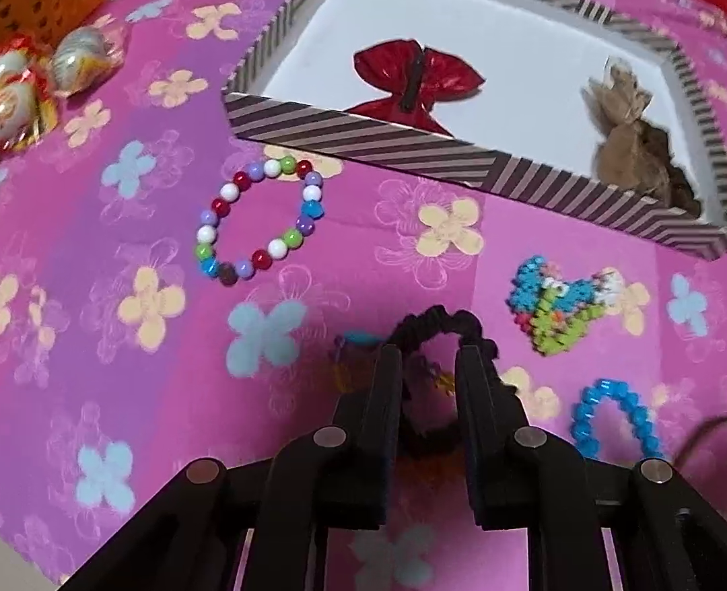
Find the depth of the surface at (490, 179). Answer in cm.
~20 cm
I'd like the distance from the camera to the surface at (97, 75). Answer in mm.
~230 mm
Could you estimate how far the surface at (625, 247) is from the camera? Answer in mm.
~212 mm
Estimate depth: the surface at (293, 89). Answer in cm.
~24 cm
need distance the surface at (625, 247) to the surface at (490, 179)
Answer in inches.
~4 in
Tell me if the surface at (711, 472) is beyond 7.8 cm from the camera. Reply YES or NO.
YES
